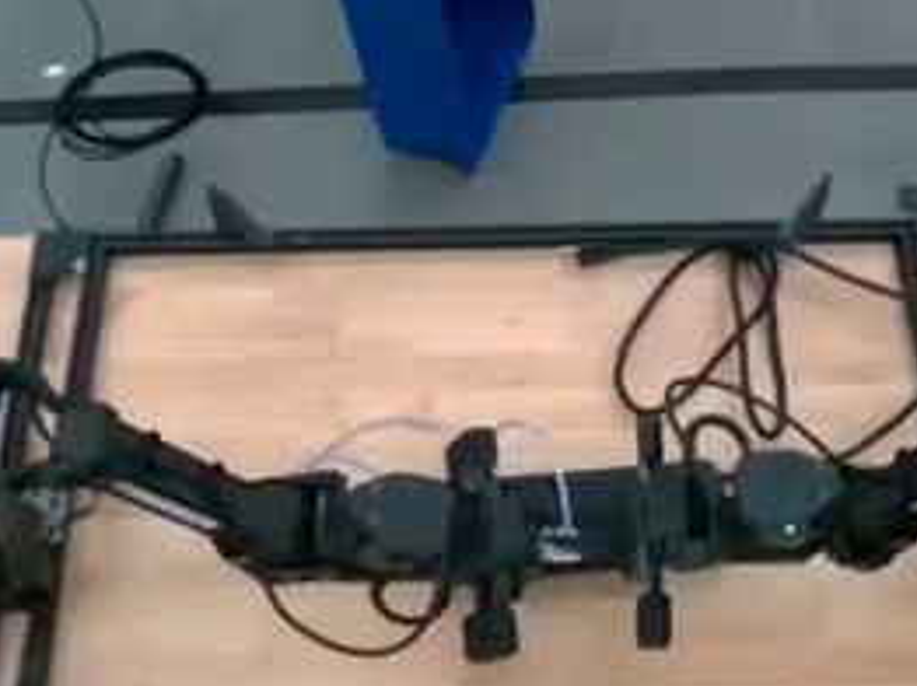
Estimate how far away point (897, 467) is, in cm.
82.7
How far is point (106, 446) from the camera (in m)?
0.714
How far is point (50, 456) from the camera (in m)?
0.699
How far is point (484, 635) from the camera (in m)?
0.871
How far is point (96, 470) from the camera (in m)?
0.706
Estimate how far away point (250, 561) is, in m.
0.825
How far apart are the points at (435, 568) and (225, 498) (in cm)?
17.8
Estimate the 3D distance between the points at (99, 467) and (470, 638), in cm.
33.5
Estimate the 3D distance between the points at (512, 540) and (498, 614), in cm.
6.7
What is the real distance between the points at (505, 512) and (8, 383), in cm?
36.0
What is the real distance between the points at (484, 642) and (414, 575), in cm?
7.5
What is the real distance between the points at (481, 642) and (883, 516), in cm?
32.2
